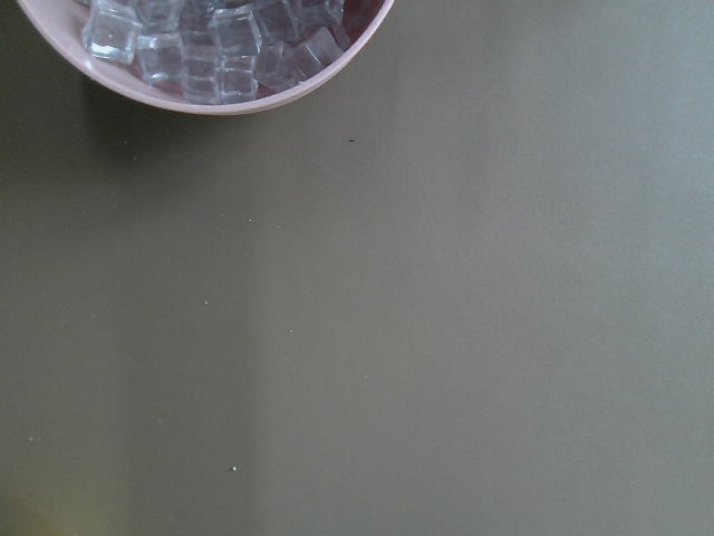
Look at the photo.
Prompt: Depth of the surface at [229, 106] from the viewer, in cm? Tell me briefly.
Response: From the lens, the surface at [229, 106] is about 24.3 centimeters away.

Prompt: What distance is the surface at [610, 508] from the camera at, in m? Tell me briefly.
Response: The distance from the camera to the surface at [610, 508] is 0.362 meters.

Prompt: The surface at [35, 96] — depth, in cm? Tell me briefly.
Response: Measured from the camera, the surface at [35, 96] is 33.6 centimeters away.

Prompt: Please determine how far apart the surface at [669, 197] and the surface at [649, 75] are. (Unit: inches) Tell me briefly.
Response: Measured point to point, the surface at [669, 197] and the surface at [649, 75] are 3.3 inches apart.

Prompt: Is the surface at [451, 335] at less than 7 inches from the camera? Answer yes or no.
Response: no

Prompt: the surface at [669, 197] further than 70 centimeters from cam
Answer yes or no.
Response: no

